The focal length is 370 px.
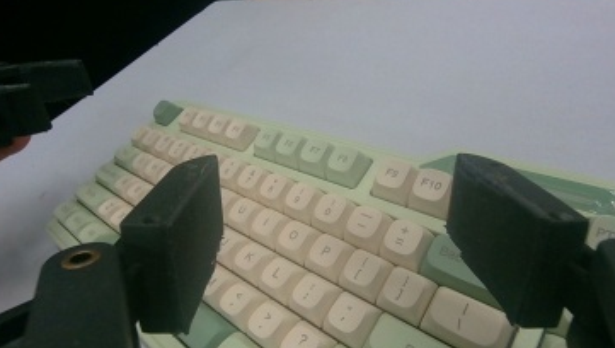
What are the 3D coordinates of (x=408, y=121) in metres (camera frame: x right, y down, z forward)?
(0.067, -0.035, 0.248)

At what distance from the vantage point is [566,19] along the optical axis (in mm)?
268

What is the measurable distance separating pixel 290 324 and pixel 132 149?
0.20m

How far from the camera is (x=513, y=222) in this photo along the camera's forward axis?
0.08 meters

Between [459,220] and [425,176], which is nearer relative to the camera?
[459,220]

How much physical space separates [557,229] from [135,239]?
0.259 feet

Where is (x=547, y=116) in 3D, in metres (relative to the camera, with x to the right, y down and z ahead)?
(0.138, -0.033, 0.212)

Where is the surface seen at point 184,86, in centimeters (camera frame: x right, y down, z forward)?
(-13.2, -9.4, 40.1)

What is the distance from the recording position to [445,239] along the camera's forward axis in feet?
0.46

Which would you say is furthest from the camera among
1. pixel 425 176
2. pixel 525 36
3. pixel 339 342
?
pixel 525 36

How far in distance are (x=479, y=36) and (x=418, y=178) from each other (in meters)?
0.19

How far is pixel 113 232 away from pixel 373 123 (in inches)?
7.21

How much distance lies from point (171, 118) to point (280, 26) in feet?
0.65

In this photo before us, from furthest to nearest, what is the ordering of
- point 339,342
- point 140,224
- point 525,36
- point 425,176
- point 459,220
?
point 525,36 → point 425,176 → point 339,342 → point 459,220 → point 140,224

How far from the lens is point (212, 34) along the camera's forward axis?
1.570 feet

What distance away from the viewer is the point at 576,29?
256mm

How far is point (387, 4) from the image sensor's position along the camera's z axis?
37.9 centimetres

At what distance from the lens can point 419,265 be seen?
0.14m

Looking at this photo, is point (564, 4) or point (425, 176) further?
point (564, 4)

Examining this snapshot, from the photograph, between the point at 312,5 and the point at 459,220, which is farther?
the point at 312,5

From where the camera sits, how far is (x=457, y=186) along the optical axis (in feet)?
0.32

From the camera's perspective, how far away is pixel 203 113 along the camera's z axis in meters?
0.27

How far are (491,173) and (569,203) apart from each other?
0.246ft
